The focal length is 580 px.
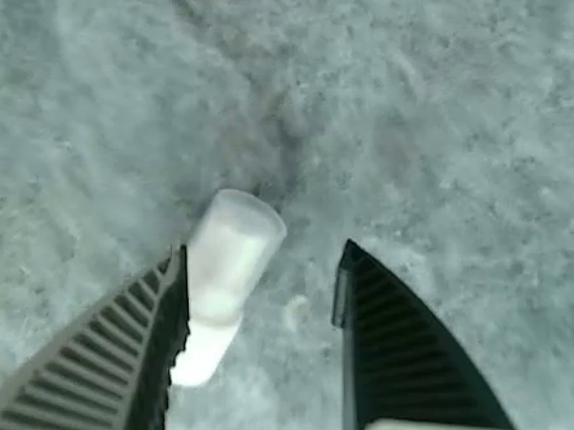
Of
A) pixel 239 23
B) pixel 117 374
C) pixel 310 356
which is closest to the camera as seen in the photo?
pixel 117 374

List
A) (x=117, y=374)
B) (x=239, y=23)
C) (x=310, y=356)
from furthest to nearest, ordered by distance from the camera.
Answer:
(x=310, y=356), (x=239, y=23), (x=117, y=374)

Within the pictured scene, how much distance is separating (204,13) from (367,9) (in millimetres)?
38

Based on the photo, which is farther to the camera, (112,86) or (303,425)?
(303,425)

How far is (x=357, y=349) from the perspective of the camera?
0.100 metres

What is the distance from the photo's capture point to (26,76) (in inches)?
5.71

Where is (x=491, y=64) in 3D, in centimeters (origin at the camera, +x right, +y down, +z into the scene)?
(4.6, -3.4, 13.3)

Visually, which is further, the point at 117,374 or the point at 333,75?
the point at 333,75

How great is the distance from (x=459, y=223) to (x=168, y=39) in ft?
0.280

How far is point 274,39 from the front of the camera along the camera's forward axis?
0.444 feet

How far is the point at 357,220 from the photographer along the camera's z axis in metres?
0.151

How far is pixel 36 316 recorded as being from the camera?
0.176m

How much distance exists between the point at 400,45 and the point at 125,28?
0.066m

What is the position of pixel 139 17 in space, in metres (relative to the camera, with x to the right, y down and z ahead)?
(-0.035, -0.048, 0.136)

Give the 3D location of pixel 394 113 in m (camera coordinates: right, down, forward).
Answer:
(0.026, -0.024, 0.139)

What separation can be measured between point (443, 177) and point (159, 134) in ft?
0.237

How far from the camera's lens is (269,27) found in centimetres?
13.4

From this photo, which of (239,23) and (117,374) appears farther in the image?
(239,23)

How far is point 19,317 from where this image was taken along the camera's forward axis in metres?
0.177

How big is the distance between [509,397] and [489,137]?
0.076m

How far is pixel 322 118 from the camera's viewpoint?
5.58 inches

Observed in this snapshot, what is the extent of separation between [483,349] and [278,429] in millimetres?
67

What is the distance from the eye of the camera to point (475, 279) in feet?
0.507
